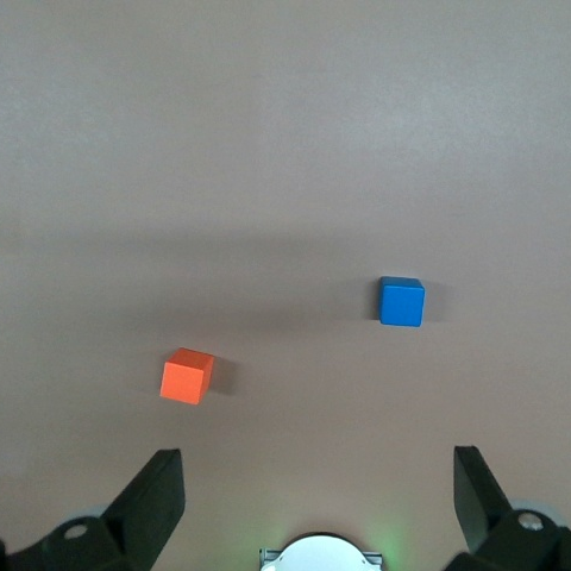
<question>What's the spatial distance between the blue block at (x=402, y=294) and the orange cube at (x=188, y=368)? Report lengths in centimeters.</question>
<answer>approximately 28.0 centimeters</answer>
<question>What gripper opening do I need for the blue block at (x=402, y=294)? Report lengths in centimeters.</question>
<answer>approximately 5.1 centimeters</answer>
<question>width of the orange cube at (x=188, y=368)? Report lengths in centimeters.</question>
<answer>approximately 5.7 centimeters</answer>
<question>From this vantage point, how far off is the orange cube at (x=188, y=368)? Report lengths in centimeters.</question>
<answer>approximately 57.3 centimeters</answer>
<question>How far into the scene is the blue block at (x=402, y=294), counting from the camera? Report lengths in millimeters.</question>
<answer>approximately 546 millimeters</answer>
